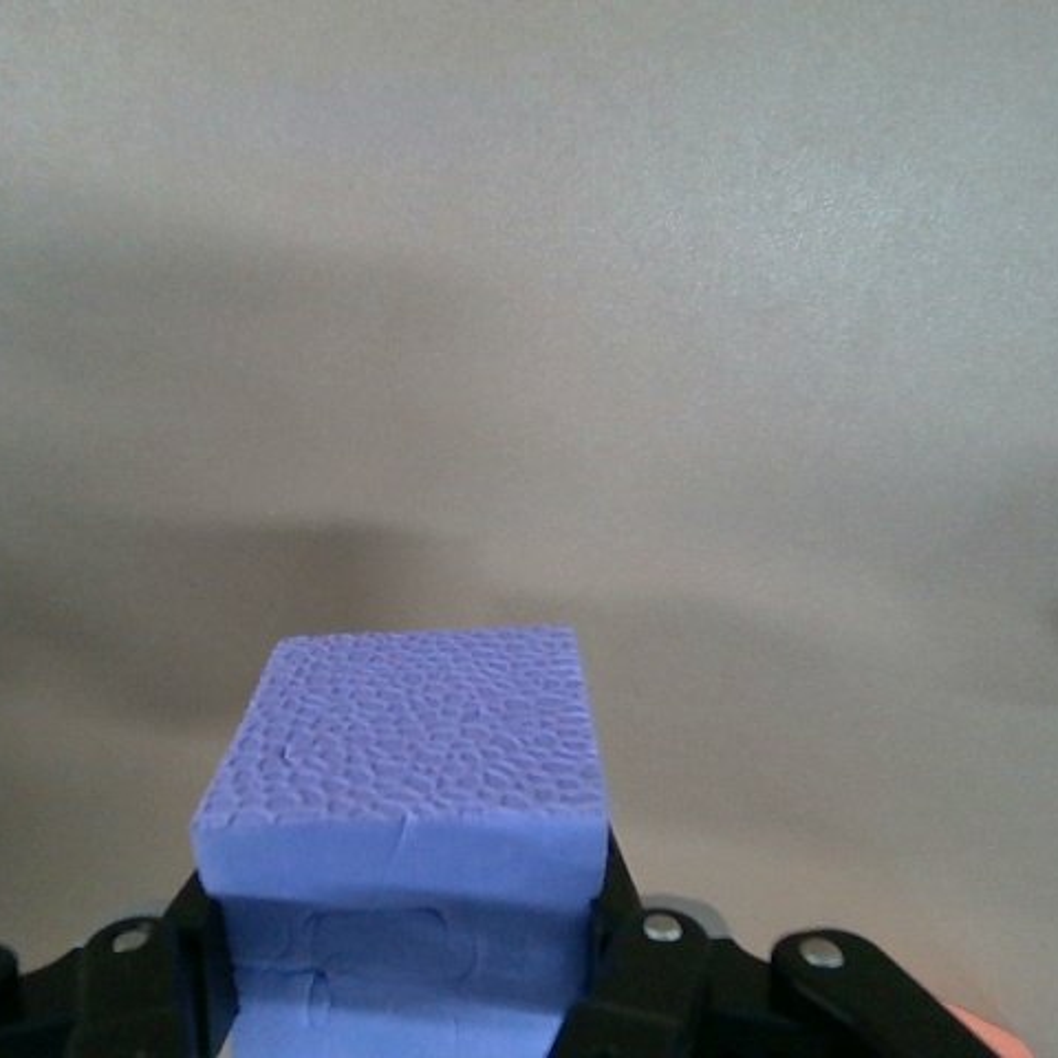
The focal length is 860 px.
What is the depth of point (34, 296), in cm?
23.0
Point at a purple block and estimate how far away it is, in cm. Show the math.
Location: (400, 827)
Edges: (195, 843), (605, 843)
Size in the image = 605 - 195 = 410 px
Real size ≈ 5.7 cm
Depth = focal length * real size / size in the image = 860 * 5.7 / 410 = 12.0 cm
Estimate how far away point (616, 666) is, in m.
0.27
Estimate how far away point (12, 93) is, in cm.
21.4
